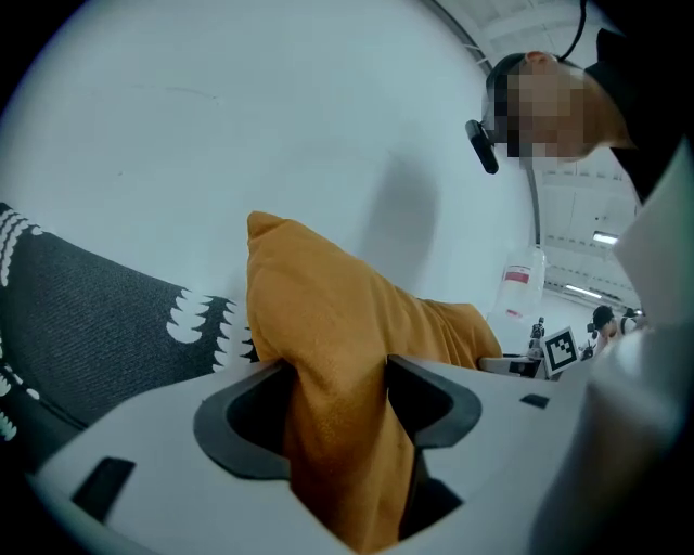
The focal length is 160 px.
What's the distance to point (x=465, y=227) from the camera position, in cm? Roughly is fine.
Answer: Looks like 49cm.
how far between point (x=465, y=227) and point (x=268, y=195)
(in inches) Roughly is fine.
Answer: My estimate is 24in.
